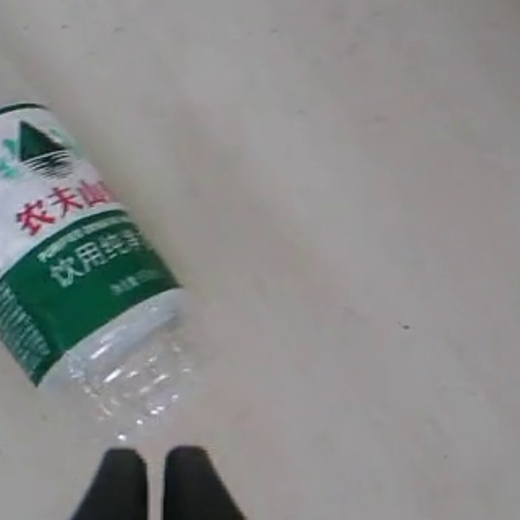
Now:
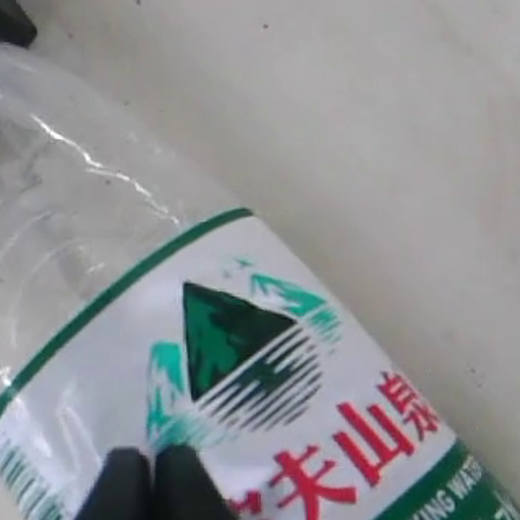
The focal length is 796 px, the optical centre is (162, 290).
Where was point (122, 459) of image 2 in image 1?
on the gripper
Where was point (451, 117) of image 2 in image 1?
[178, 121]
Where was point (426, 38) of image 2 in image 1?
[173, 88]
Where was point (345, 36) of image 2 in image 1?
[140, 79]
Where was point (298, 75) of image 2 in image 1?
[117, 91]
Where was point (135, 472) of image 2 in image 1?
on the gripper
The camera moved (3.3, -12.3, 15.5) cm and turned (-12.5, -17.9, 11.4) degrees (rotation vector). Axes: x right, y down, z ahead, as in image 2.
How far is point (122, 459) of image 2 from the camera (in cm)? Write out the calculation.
In image 1: it moves with the camera, so can't triangulate
Depth by eye: about 11.0 cm
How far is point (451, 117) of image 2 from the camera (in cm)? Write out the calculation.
In image 1: (178, 121)
Lens distortion: small
With the camera's turn undone = (178, 121) rotated by (12.5, 17.9, -11.4) degrees = (389, -114)
Disparity in y = -114 - 117 = -231 px
Pixels from centre = -114 - 290 = -404 px
Depth = (focal length * move down - pixels from centre * move ahead) / disparity = (796 * (-12.3) - (-404) * 15.5) / (-231) = (-9790.8 - (-6262)) / (-231) = -3528.8 / (-231) = 15.3 cm
